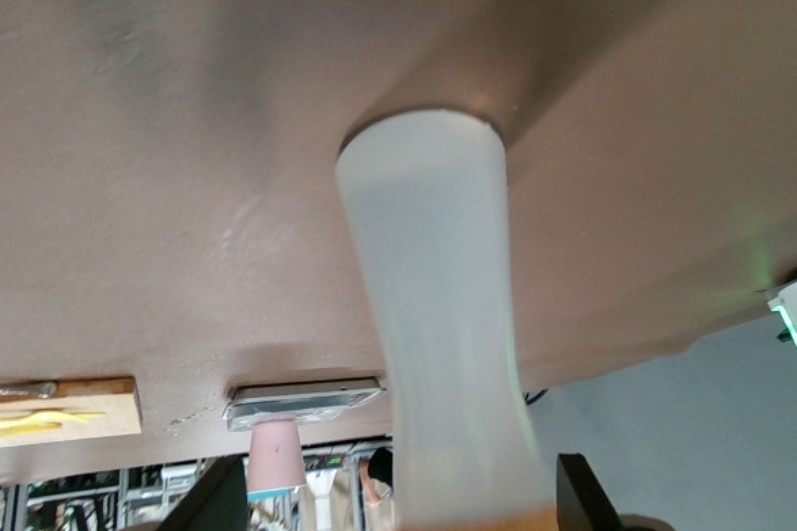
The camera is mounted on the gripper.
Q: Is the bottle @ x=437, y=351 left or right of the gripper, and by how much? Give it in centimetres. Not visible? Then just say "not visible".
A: That's 1.1 centimeters to the right.
